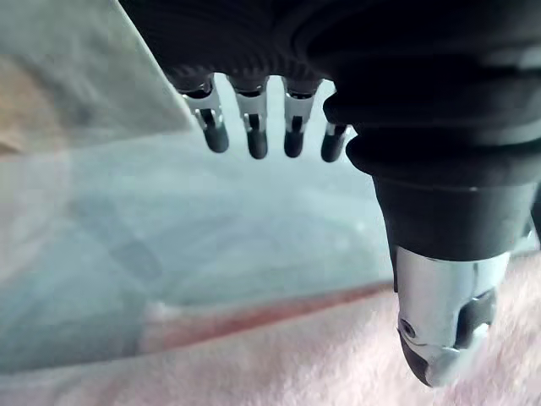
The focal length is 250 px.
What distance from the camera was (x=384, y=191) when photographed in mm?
62

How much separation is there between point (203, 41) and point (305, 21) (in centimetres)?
3.2

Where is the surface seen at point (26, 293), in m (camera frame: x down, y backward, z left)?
(0.052, -0.156, 0.157)

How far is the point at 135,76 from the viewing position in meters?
0.175

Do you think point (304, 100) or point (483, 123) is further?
point (304, 100)

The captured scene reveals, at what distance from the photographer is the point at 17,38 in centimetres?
14.2

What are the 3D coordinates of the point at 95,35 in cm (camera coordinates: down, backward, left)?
(-11.0, -16.0, 11.7)

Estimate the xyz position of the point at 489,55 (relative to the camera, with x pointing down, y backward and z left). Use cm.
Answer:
(-2.3, -3.8, -3.2)

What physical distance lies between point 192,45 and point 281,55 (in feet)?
0.083

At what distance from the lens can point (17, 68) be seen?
0.488 feet

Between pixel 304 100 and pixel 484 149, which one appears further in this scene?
pixel 304 100

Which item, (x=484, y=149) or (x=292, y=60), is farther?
(x=292, y=60)

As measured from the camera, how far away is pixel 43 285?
15.8 centimetres

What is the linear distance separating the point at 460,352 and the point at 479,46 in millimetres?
73

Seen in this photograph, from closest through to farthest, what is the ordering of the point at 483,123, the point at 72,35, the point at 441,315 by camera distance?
the point at 483,123, the point at 441,315, the point at 72,35

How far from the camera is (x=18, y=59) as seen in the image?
0.481 ft

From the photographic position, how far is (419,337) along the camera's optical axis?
0.072 meters

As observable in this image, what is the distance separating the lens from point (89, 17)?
0.156 m

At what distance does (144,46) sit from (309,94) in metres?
0.134

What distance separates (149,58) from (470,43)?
0.198 m

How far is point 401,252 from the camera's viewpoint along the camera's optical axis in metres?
0.065

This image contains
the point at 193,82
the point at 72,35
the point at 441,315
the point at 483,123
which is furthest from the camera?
the point at 72,35
